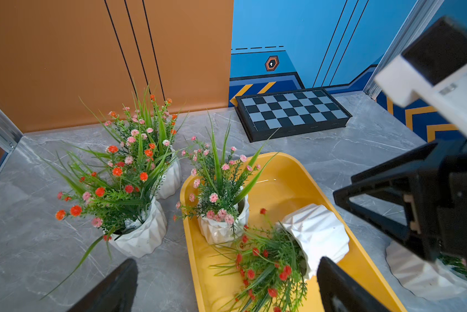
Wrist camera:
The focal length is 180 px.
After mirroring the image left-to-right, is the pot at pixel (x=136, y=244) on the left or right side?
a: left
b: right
b: right
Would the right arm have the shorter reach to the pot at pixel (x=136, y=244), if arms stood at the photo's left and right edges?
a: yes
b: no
b: no
